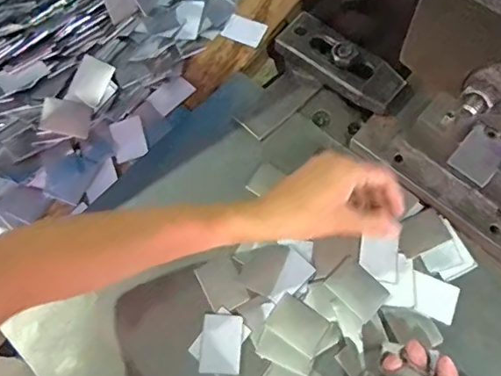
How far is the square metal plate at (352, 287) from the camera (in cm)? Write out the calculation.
Endpoints: (336, 268), (378, 310)
Real size ≈ 5.2 cm
Apparent size = sqrt((378 - 336)^2 + (310 - 268)^2) = 59 px
Focal length ≈ 500 px
Depth = focal length * real size / apparent size = 500 * 5.2 / 59 = 44.1 cm
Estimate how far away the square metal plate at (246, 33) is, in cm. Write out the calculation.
Endpoints: (225, 24), (262, 38)
Real size ≈ 4.7 cm
Apparent size = sqrt((262 - 225)^2 + (38 - 24)^2) = 40 px
Depth = focal length * real size / apparent size = 500 * 4.7 / 40 = 58.8 cm
